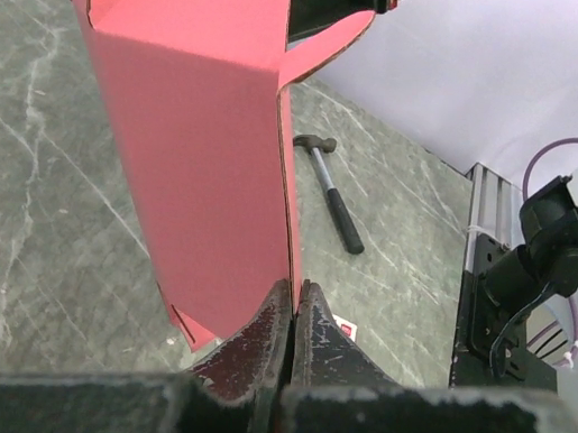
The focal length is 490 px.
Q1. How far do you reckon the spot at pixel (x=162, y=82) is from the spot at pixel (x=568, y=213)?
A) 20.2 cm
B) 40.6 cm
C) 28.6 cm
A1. B

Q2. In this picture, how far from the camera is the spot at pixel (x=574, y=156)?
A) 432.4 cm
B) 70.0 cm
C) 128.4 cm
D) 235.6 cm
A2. B

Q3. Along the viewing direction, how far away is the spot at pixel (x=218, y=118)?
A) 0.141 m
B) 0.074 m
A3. A

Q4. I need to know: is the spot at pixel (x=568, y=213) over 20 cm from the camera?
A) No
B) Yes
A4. B

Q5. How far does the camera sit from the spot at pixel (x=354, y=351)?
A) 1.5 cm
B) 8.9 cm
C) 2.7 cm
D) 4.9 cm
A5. B

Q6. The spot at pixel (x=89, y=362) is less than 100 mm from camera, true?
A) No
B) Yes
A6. A

